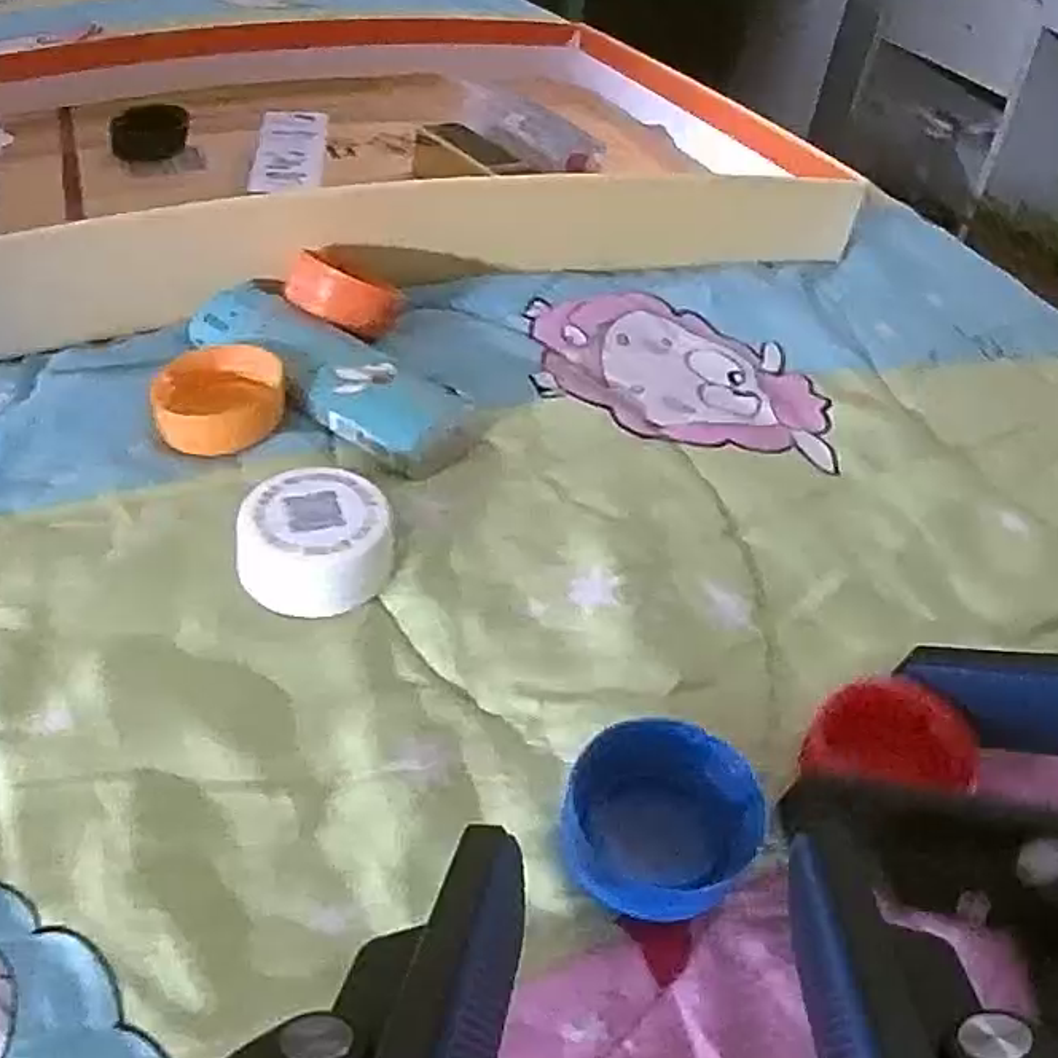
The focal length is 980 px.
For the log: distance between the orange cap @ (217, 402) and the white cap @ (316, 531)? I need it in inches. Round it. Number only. 2
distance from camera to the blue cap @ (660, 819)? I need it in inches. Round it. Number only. 6
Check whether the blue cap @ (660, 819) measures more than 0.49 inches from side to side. yes
